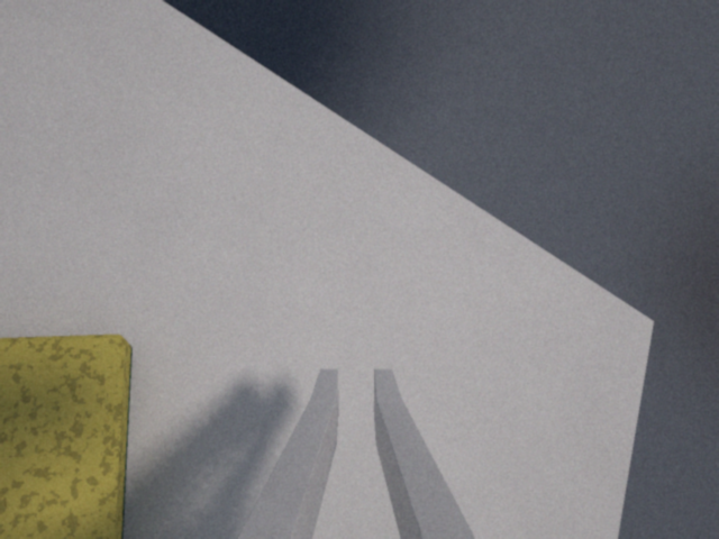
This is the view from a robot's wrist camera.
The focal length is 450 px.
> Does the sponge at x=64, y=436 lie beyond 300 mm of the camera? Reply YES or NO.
NO.
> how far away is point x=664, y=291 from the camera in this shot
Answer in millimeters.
Point x=664, y=291 sits about 1265 mm away.
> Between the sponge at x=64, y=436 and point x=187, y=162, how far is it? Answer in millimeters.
Close to 153 mm.
